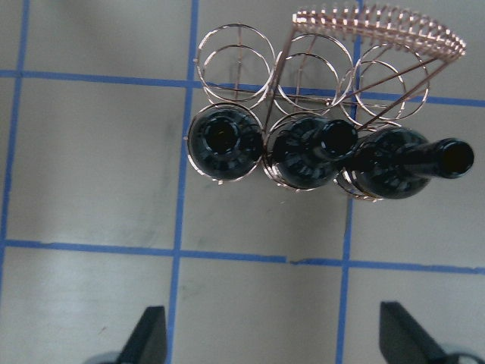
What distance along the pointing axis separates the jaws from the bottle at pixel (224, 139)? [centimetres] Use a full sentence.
Along where the gripper points, the separation between its tips and the bottle at pixel (224, 139) is 8.9 cm.

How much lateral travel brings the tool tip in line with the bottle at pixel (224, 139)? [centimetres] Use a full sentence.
To be in line with the bottle at pixel (224, 139), the fingertips should slide 2.6 cm left.

